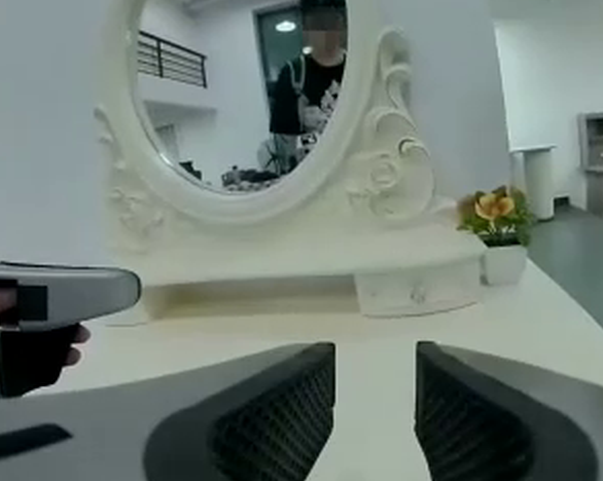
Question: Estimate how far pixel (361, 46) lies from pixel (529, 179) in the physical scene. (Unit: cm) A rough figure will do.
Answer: 282

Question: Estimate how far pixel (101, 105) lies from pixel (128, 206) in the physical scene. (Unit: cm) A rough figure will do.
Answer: 20

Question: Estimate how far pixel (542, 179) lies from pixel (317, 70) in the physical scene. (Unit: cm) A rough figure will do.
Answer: 284

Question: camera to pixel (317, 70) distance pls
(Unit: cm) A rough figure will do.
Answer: 47

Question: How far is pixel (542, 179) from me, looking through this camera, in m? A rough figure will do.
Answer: 2.27

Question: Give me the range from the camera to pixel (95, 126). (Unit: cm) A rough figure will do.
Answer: 56

